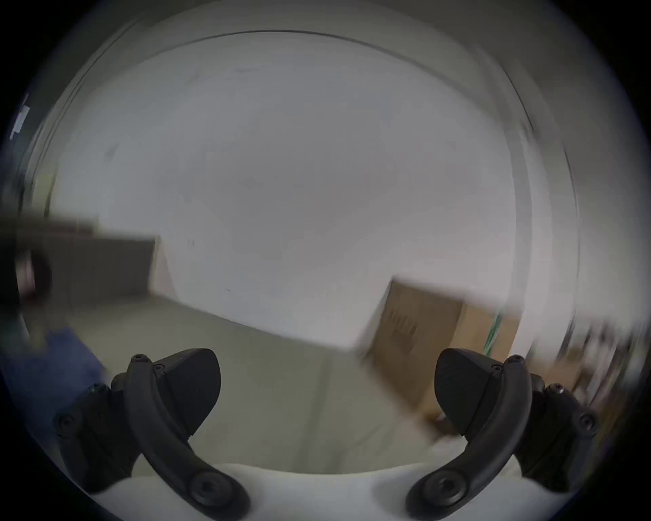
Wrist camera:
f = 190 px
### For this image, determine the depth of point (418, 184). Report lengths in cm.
Roughly 110.4 cm from the viewpoint.

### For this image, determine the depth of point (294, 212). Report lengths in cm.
Roughly 104.2 cm from the viewpoint.

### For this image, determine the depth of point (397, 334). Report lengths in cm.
Roughly 81.5 cm from the viewpoint.

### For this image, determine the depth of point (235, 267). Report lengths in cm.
Roughly 100.3 cm from the viewpoint.

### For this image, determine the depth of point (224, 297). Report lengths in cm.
Roughly 99.5 cm from the viewpoint.

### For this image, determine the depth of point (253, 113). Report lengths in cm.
Roughly 95.7 cm from the viewpoint.

